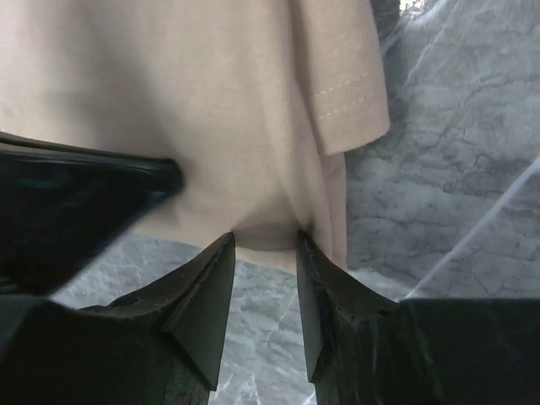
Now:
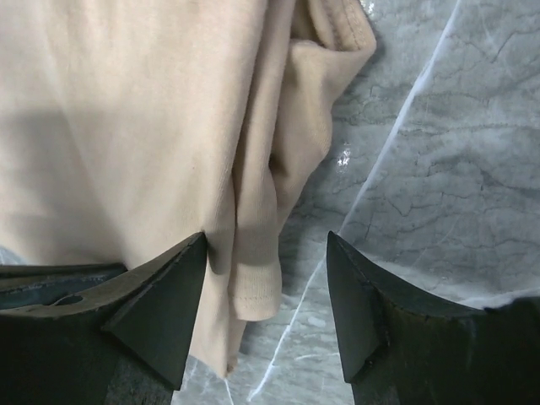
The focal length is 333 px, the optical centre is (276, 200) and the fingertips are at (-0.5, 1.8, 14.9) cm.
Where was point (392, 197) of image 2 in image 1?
[480, 273]
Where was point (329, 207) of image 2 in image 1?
[401, 268]
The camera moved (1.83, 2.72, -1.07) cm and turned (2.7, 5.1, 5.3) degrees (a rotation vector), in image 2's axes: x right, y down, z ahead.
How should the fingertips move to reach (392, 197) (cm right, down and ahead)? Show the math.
Match in image 1: (480, 273)
Lens distortion: small
Without the rotation = (480, 273) rotated by (-2.7, -5.1, -5.3) degrees = (449, 268)
Parallax in y = 268 − 197 = 71 px
Pixels from centre = 268 − 200 = 68 px
Depth = (focal length × move down − pixels from centre × move ahead) ÷ parallax = (333 × 2.72 − 68 × (-1.07)) ÷ 71 = (905.76 − (-72.76)) ÷ 71 = 978.52 ÷ 71 = 13.8 cm
Right of the camera = (x − centre x) × depth ÷ focal length = (392 − 276) × 13.8 ÷ 333 = 4.8 cm
Down from the camera = (y − centre y) × depth ÷ focal length = (197 − 200) × 13.8 ÷ 333 = -0.1 cm
Offset = (right, down, depth) − fingertips = (4.8, -0.1, 13.8) − (-0.5, 1.8, 14.9) = (5.3, -1.9, -1.1) cm
Between the fingers? no
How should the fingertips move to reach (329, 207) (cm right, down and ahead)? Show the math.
Match in image 1: (401, 268)
Lens distortion: small
Without the rotation = (401, 268) rotated by (-2.7, -5.1, -5.3) degrees = (376, 272)
Parallax in y = 272 − 207 = 65 px
Pixels from centre = 272 − 200 = 72 px
Depth = (focal length × move down − pixels from centre × move ahead) ÷ parallax = (333 × 2.72 − 72 × (-1.07)) ÷ 65 = (905.76 − (-77.04)) ÷ 65 = 982.8 ÷ 65 = 15.1 cm
Right of the camera = (x − centre x) × depth ÷ focal length = (329 − 276) × 15.1 ÷ 333 = 2.4 cm
Down from the camera = (y − centre y) × depth ÷ focal length = (207 − 200) × 15.1 ÷ 333 = 0.3 cm
Offset = (right, down, depth) − fingertips = (2.4, 0.3, 15.1) − (-0.5, 1.8, 14.9) = (2.9, -1.5, 0.2) cm
Between the fingers? maybe
